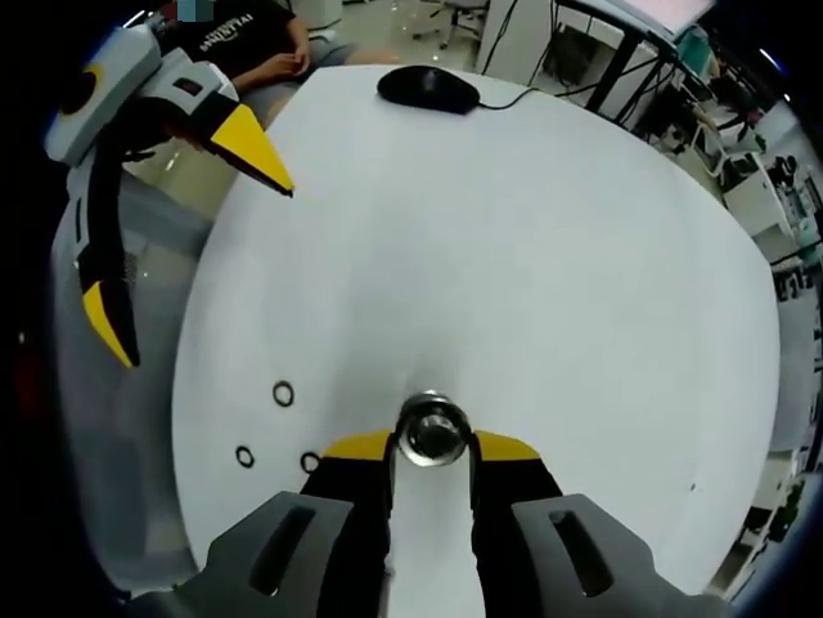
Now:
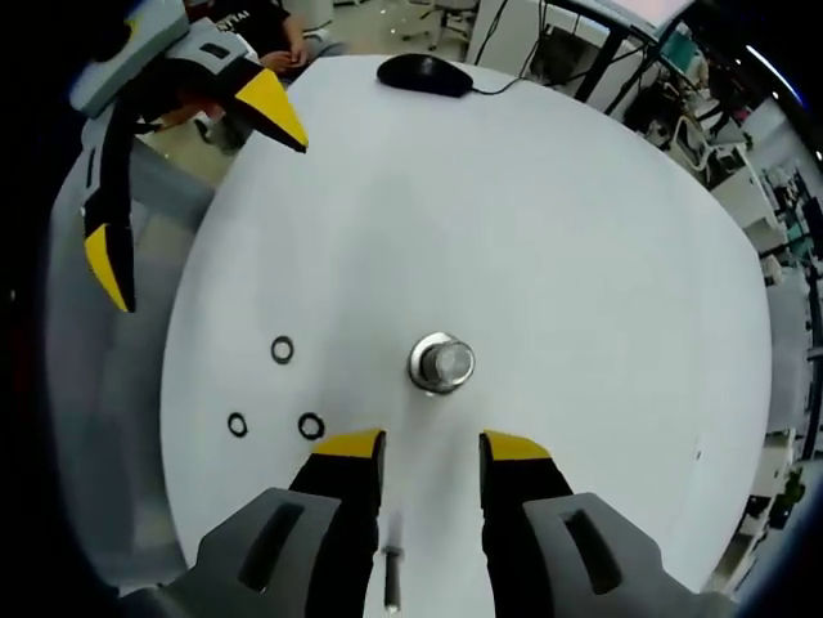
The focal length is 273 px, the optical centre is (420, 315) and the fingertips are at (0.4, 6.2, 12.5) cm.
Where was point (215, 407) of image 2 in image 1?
[223, 440]
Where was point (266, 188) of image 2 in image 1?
[263, 221]
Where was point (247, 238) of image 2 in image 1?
[248, 270]
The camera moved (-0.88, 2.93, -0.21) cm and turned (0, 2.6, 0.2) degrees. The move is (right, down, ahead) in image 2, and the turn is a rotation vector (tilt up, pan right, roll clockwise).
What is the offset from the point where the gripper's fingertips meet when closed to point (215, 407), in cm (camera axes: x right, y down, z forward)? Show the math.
Same point in image 1: (223, 440)
Lens distortion: too large to triangulate
Depth ≈ 15.2 cm
Right of the camera ≈ -15.3 cm
Down from the camera ≈ 6.8 cm
Offset = (right, down, depth) - fingertips = (-15.3, 6.8, 15.2) - (0.4, 6.2, 12.5) = (-15.7, 0.6, 2.7) cm
Would closing now pinch that exact spot? no
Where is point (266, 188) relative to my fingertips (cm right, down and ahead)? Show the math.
Same point in image 1: (263, 221)
Lens distortion: too large to triangulate
Depth ≈ 19.1 cm
Right of the camera ≈ -13.4 cm
Down from the camera ≈ -11.0 cm
Offset = (right, down, depth) - fingertips = (-13.4, -11.0, 19.1) - (0.4, 6.2, 12.5) = (-13.8, -17.2, 6.6) cm
Would closing now pinch that exact spot? no
